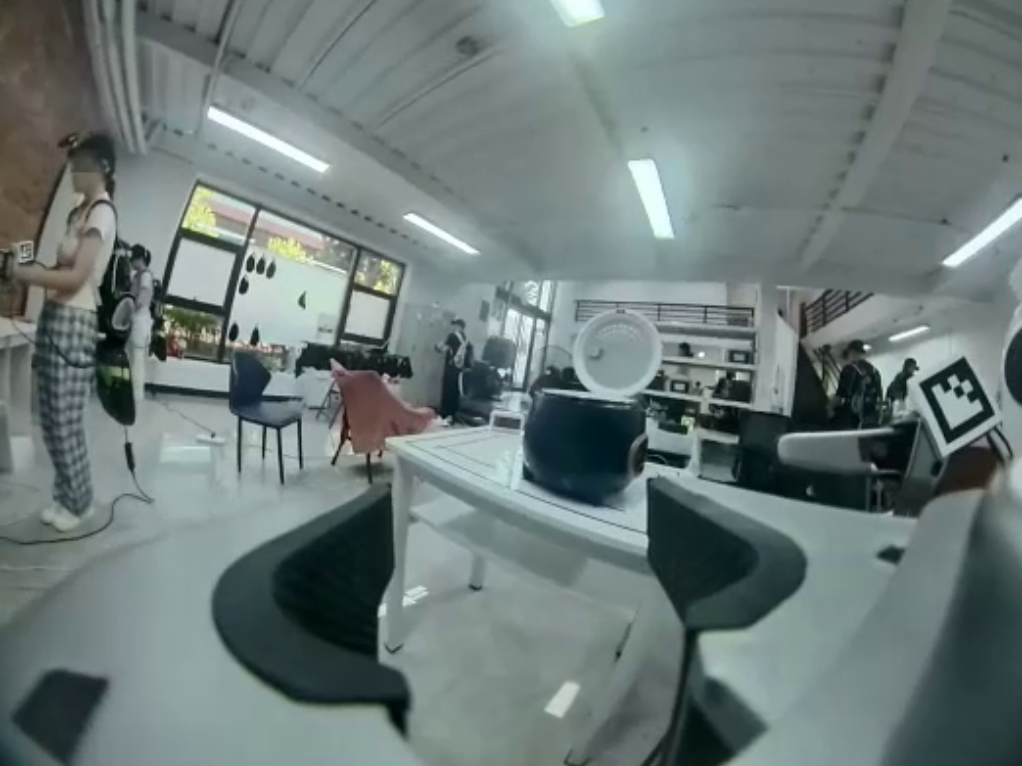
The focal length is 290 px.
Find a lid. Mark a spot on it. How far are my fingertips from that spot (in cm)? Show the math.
Where the fingertips would meet: pixel (546, 478), depth ≈ 11.0 cm
Lid: pixel (617, 353), depth ≈ 84.7 cm
Ahead = object depth − fingertip depth = 84.7 − 11.0 = 73.7 cm
Right of the fingertips ≈ 26.1 cm
Down from the fingertips ≈ -2.0 cm
Total distance = √(ahead² + right² + down²) = √(73.7² + 26.1² + (-2.0)²) = 78.2 cm
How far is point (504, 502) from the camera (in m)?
0.571
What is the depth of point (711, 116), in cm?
152.4
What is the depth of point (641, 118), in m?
1.726
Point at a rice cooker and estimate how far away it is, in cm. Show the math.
Pixel: (582, 437)
Opposite edges: (537, 396), (644, 413)
Size in the image = √((644 − 537)² + (413 − 396)²) = 108 px
True size ≈ 23.8 cm
Depth = focal length × true size ÷ size in the image = 290 × 23.8 ÷ 108 = 63.9 cm
